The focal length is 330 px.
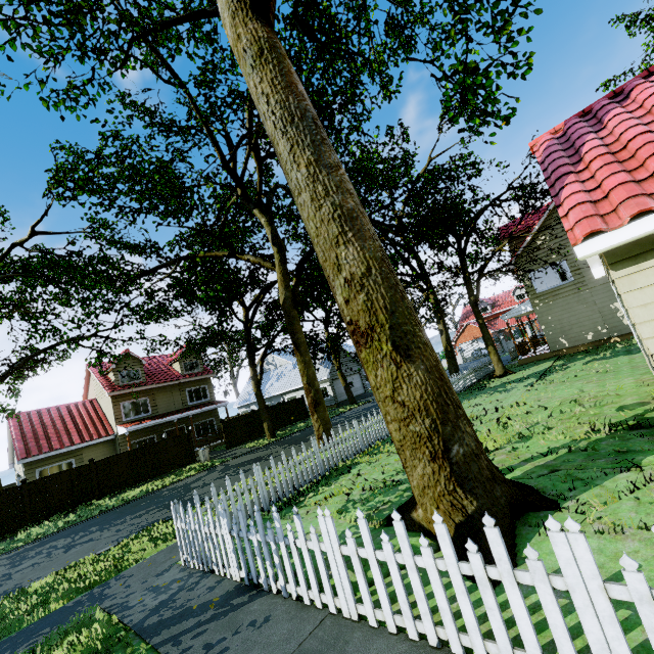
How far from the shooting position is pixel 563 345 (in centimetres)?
2006

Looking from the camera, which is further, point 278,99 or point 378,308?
point 278,99

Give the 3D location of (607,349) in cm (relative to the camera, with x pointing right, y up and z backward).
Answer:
(1433, -117, -1670)

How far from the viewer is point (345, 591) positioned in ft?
11.5

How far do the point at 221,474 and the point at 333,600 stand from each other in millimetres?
13201

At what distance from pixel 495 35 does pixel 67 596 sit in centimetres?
1767

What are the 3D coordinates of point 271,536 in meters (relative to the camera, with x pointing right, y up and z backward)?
(-0.74, -2.77, -4.32)

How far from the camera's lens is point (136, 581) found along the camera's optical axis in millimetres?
6168

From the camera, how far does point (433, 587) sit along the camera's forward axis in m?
2.83

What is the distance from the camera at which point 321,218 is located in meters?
5.03

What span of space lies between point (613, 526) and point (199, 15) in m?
16.3

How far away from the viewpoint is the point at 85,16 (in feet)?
34.2

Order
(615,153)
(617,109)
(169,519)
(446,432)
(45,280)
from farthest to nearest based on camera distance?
(45,280)
(169,519)
(617,109)
(615,153)
(446,432)

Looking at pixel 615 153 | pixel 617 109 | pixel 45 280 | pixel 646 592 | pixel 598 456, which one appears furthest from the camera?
pixel 45 280

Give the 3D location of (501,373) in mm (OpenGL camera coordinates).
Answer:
(9716, -2593, -18234)

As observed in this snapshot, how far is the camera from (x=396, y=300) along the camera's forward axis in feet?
15.4

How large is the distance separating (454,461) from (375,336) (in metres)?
1.89

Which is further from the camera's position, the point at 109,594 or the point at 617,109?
the point at 617,109

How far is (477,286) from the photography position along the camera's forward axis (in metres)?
18.7

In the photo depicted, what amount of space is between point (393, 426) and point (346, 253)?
2.56 meters

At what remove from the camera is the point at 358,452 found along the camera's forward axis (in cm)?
1056

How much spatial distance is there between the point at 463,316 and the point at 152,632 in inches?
2562

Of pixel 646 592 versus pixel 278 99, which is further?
pixel 278 99
